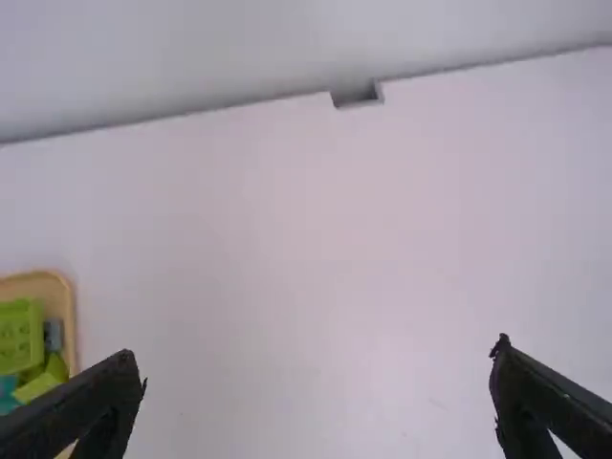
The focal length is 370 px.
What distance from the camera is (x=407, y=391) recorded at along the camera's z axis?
36.6 centimetres

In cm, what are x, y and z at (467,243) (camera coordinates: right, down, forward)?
(17.1, 1.1, 41.8)

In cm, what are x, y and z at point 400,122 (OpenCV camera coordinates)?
(10.8, -13.8, 46.7)

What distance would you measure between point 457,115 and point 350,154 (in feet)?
0.50

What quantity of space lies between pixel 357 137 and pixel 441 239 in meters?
0.16

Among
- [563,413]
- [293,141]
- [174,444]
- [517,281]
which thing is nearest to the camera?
[563,413]

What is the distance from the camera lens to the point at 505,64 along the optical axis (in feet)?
1.66

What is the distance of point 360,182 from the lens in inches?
17.24

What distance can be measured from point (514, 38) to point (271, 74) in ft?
1.08

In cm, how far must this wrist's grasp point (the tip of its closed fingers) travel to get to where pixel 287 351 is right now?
29.3

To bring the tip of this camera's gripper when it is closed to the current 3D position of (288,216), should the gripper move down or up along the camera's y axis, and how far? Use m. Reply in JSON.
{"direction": "up", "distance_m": 0.053}

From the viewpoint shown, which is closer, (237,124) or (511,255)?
(511,255)

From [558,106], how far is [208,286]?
494mm

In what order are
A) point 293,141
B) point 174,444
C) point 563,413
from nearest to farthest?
point 563,413 < point 174,444 < point 293,141

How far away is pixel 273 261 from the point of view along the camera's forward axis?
1.324 feet

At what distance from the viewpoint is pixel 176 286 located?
1.281 ft

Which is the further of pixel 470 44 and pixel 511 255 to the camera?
pixel 470 44

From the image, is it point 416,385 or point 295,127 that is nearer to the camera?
point 416,385

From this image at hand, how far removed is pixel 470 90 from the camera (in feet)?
1.60

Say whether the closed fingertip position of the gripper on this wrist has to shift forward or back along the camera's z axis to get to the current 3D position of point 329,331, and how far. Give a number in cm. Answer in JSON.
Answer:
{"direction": "forward", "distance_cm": 28.7}

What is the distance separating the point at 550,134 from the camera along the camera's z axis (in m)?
0.47

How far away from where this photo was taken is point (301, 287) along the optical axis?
39.5 cm

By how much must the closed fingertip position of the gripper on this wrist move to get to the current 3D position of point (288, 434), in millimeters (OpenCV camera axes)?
(-25, 155, 255)

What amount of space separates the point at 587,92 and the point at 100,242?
63.5 cm

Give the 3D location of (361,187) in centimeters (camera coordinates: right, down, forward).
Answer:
(5.5, -5.3, 43.5)

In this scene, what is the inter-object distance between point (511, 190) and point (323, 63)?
0.28 m

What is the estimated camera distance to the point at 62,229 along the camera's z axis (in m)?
0.41
